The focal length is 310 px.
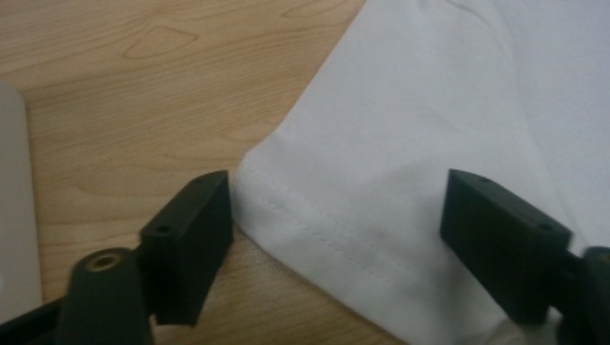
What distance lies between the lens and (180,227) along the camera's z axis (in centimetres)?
6.4

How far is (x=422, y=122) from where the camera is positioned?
106 mm

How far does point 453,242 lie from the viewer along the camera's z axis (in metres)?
0.085

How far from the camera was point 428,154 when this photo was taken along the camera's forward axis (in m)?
0.101

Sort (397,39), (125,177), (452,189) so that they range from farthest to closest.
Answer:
(397,39)
(125,177)
(452,189)

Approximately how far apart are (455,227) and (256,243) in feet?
0.184

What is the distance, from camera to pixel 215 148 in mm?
115

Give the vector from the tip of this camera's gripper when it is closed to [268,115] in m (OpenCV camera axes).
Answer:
(-0.024, -0.029, 0.007)

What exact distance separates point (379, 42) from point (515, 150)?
0.067 metres

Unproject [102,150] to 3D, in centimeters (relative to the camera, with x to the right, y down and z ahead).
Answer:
(-7.5, -0.8, 11.4)

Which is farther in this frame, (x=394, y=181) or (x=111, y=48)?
(x=111, y=48)

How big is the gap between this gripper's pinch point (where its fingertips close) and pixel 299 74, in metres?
0.051

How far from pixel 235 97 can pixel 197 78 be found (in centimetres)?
1.8

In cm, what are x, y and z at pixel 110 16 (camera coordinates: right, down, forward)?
(-8.6, -6.9, 13.6)

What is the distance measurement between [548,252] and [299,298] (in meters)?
0.067

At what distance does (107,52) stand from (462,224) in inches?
5.81

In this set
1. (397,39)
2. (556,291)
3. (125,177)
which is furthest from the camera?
(397,39)

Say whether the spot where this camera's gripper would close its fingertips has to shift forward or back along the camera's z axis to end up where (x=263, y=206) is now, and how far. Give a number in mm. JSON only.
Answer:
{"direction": "back", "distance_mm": 20}

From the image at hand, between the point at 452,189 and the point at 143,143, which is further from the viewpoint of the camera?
the point at 143,143

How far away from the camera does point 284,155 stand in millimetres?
100

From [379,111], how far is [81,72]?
11.9 cm

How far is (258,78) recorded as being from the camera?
0.414 feet

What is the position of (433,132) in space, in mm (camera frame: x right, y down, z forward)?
(43, -13, 104)

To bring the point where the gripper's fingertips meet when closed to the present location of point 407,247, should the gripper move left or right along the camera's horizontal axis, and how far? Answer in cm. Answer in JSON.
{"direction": "right", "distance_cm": 2.0}

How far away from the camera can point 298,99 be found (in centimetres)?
11.9

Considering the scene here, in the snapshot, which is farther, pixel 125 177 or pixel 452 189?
pixel 125 177

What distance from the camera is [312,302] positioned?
0.098 meters
